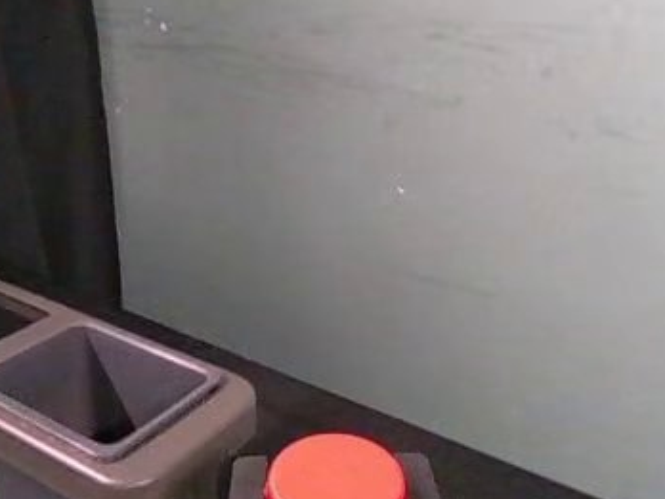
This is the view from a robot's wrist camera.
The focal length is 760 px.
Looking through the camera, the point at column 117, row 216 is about 40.1 inches away.
In this image, the depth of the point at column 660, row 358 is roughly 27.9 inches.
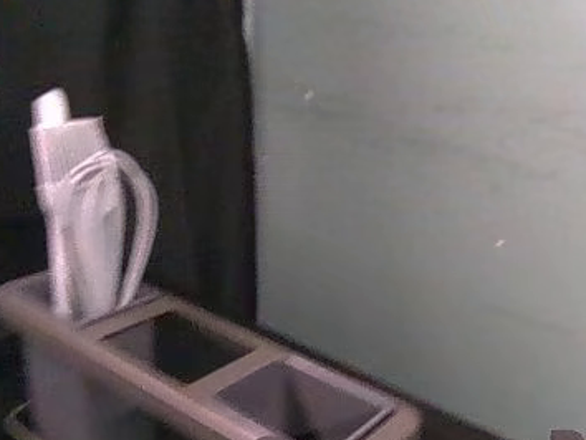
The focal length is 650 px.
Looking through the camera, the point at column 510, row 252 is about 30.9 inches away.
In this image, the depth of the point at column 320, row 397 is roughly 11.5 inches.
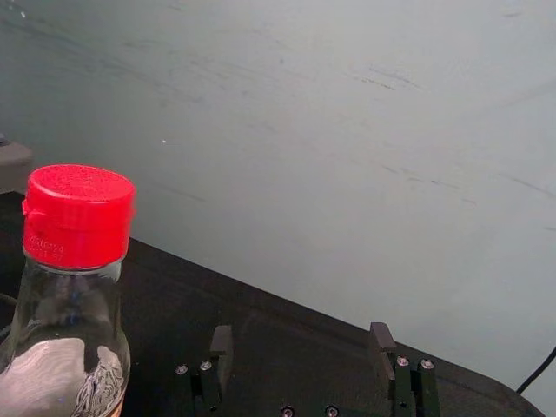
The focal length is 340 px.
Looking through the camera, the point at column 340, row 57 is about 22.6 inches away.
In this image, the depth of the point at column 228, row 230 is roughly 28.1 inches.
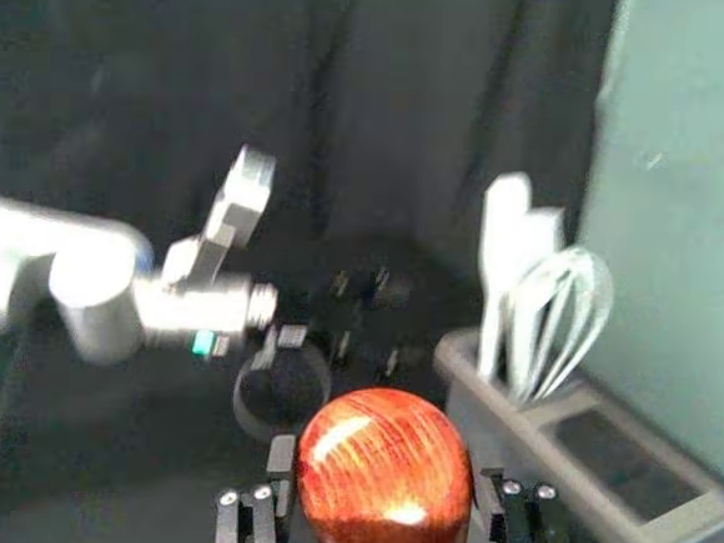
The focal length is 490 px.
Looking through the camera, the point at column 288, row 392 is about 20.4 inches away.
In this image, the depth of the point at column 464, row 95 is roughly 32.6 inches.
